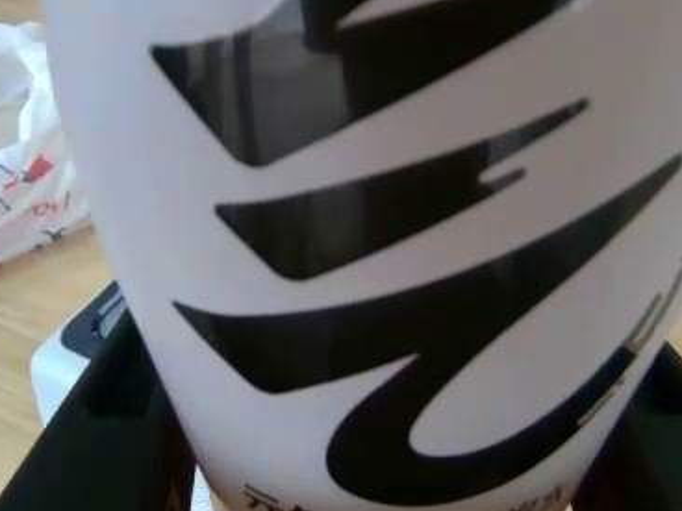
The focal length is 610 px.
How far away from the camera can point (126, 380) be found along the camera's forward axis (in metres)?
0.089

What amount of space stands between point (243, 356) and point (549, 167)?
0.035m

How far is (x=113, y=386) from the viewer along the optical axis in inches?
3.42

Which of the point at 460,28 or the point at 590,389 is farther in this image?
the point at 590,389

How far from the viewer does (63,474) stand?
72mm

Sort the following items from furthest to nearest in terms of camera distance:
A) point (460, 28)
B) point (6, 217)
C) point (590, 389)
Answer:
point (6, 217) → point (590, 389) → point (460, 28)

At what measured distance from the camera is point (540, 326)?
5.9 centimetres

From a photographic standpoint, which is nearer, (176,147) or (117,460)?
(176,147)

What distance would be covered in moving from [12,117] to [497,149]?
53.5 cm

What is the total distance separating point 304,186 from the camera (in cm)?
5.0

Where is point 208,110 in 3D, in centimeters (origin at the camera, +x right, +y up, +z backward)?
(-1.0, 1.2, -4.9)

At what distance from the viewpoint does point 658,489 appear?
7.0cm

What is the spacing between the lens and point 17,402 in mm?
299

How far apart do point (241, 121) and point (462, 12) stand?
1.8cm

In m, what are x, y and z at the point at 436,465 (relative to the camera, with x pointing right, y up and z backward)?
(0.011, -0.023, -0.069)

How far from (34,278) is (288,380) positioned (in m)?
0.375

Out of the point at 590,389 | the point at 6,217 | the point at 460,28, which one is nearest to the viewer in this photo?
the point at 460,28

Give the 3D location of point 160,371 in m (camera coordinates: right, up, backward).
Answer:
(-0.023, -0.015, -0.076)

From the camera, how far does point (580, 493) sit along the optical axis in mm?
91

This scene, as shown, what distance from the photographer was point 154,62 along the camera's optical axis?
48 mm

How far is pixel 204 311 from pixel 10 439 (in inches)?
10.67

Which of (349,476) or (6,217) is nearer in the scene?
(349,476)

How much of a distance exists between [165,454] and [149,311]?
23mm
